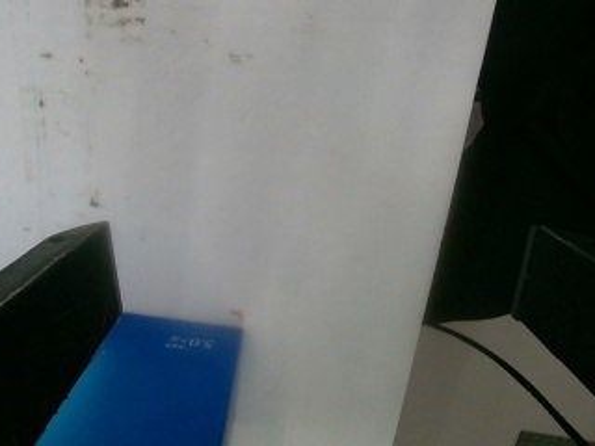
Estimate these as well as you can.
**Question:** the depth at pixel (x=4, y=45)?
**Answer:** 25.6 centimeters from the camera.

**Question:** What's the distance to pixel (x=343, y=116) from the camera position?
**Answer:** 27.7 centimeters.

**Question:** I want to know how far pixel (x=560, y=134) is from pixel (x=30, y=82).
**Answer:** That's roughly 42.6 centimeters.

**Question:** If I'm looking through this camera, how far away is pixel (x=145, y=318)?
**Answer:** 30.7 centimeters from the camera.

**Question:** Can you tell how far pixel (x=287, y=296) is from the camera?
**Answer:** 31.1 centimeters from the camera.

